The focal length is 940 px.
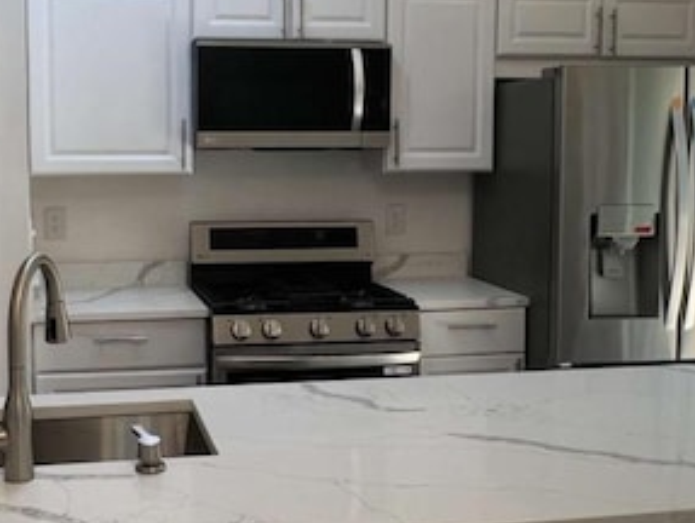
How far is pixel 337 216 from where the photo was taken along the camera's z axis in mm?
3944

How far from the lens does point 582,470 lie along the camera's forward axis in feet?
5.46

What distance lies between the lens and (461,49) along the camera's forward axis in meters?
3.66

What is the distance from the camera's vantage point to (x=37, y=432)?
1.89m

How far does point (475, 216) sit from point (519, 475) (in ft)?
8.24

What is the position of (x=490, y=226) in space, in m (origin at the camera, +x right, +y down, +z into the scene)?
(0.57, -0.15, 3.91)

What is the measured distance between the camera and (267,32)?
3412mm

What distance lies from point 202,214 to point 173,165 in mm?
421

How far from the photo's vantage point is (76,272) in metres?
3.67

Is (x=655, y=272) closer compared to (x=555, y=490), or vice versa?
(x=555, y=490)

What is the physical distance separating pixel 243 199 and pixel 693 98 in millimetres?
1715

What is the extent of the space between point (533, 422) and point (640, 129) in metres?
1.74

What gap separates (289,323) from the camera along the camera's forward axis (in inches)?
128

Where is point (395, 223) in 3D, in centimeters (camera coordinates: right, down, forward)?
(20, -16, 403)

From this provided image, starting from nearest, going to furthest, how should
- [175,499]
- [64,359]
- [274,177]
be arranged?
1. [175,499]
2. [64,359]
3. [274,177]

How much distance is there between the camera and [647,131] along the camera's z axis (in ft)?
11.0

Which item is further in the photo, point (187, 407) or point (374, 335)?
point (374, 335)

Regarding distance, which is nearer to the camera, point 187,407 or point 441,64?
point 187,407

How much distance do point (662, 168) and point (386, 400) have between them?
1.81 metres

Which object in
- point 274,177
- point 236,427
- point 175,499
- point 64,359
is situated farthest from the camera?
point 274,177

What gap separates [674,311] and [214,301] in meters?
1.63

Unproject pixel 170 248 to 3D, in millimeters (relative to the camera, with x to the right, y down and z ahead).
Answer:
(-722, -55, 3770)

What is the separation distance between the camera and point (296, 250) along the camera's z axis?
3.84 metres
